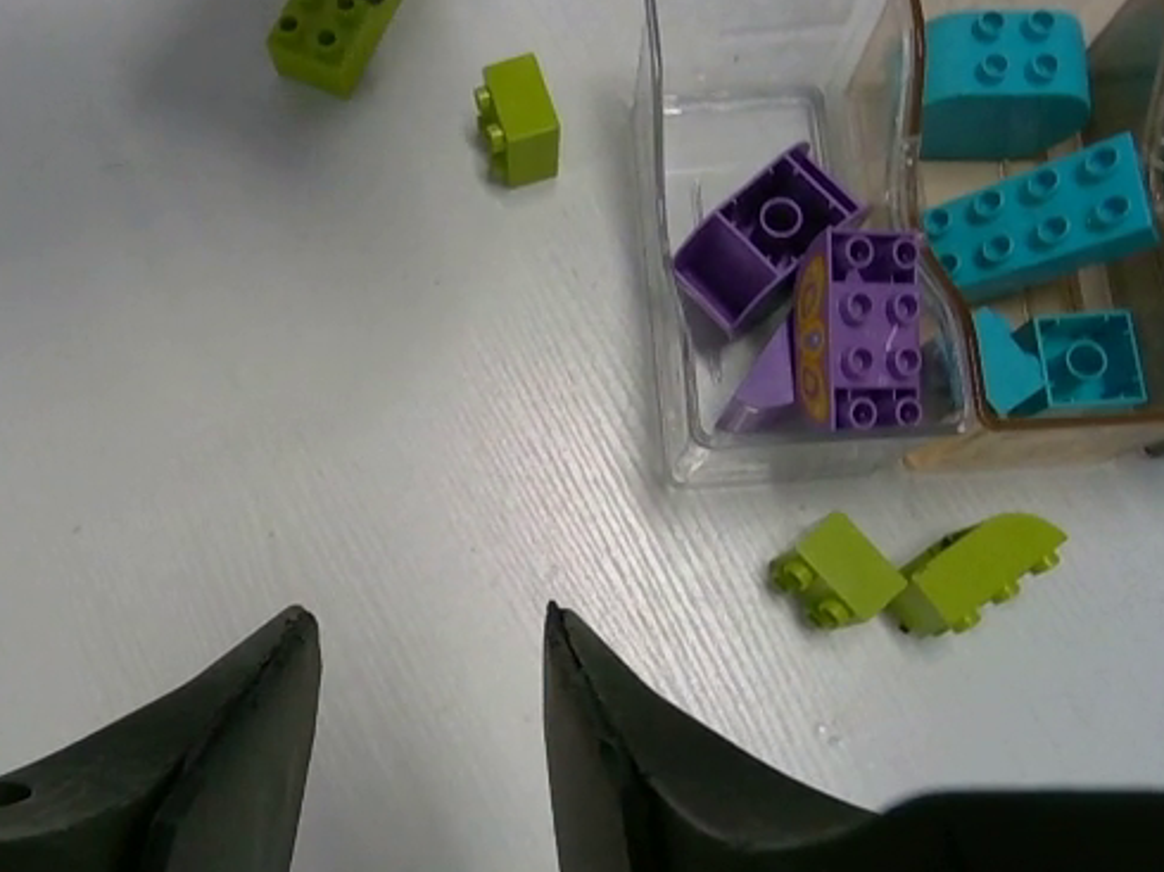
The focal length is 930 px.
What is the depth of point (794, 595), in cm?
31.2
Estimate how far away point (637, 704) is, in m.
0.103
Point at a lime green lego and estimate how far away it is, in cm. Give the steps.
Location: (519, 119)
Edge pixels: (502, 62), (533, 182)
Size in the image = √((533 − 502)² + (182 − 62)²) = 124 px
True size ≈ 4.2 cm
Depth = focal length × true size ÷ size in the image = 930 × 4.2 ÷ 124 = 31.5 cm
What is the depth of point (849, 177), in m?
0.340
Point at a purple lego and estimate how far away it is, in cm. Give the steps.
Location: (739, 257)
Edge pixels: (696, 304), (832, 179)
Size in the image = √((832 − 696)² + (304 − 179)²) = 185 px
True size ≈ 5.9 cm
Depth = focal length × true size ÷ size in the image = 930 × 5.9 ÷ 185 = 29.7 cm
